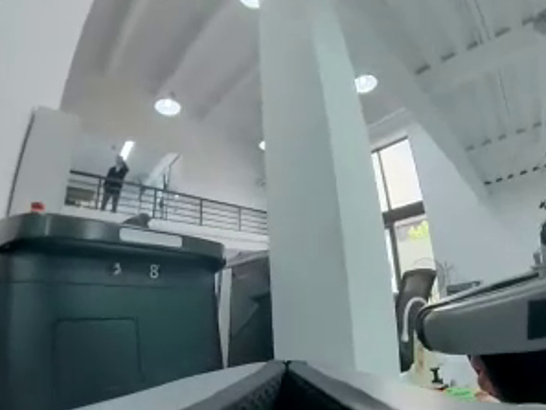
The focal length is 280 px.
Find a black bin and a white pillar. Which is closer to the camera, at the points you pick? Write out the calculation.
Black bin: at (91, 309), depth ≈ 43.7 cm
White pillar: at (328, 260), depth ≈ 59.7 cm
Depths: 43.7 < 59.7
Closer to the camera: black bin
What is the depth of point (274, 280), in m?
0.718
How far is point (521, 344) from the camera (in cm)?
10.0
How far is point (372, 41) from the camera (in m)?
1.614
